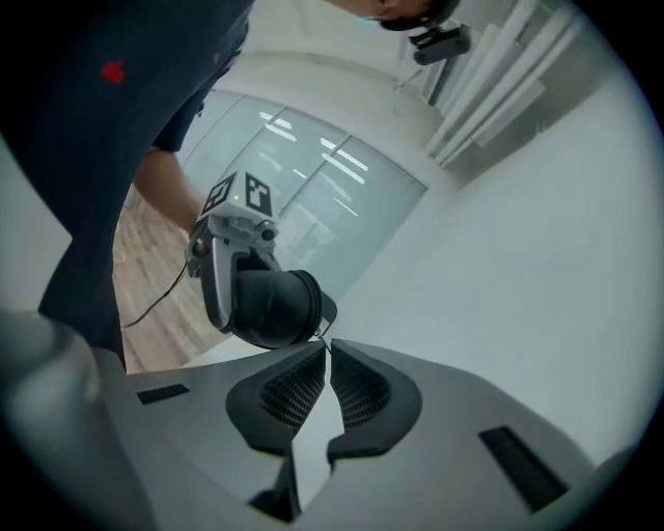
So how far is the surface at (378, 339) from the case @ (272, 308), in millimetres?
933 millimetres

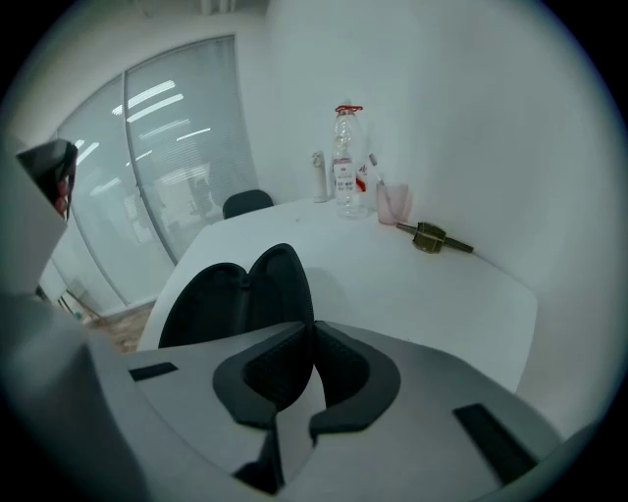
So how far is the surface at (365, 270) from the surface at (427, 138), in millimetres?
297 millimetres

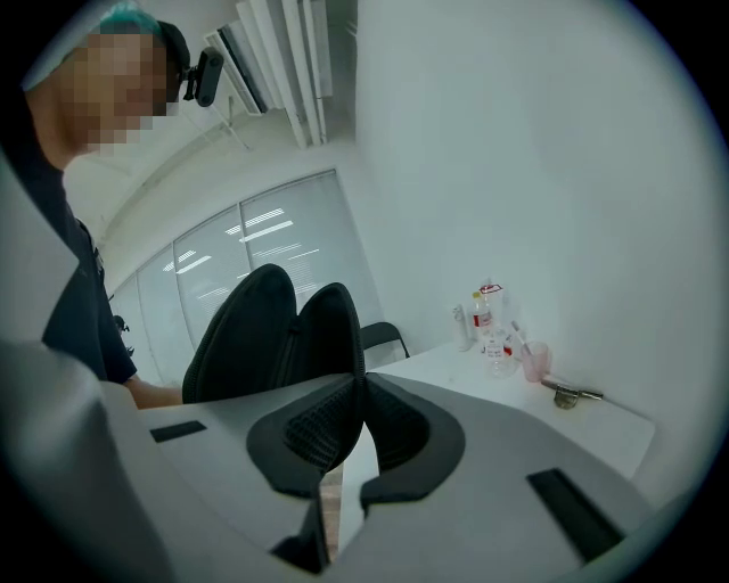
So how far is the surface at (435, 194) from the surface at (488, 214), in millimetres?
298 millimetres

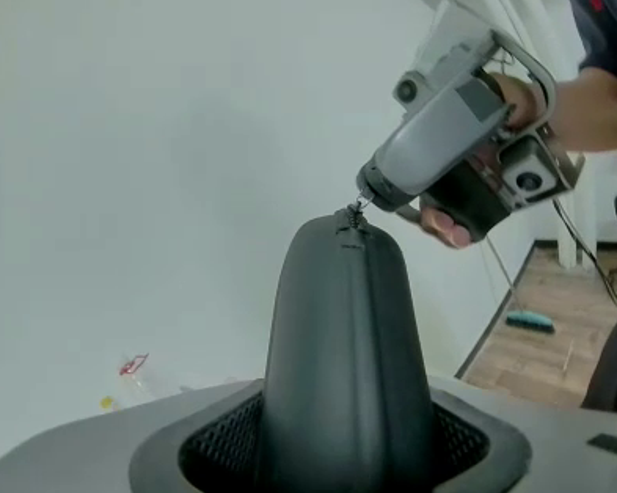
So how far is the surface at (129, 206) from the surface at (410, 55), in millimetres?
1149 millimetres

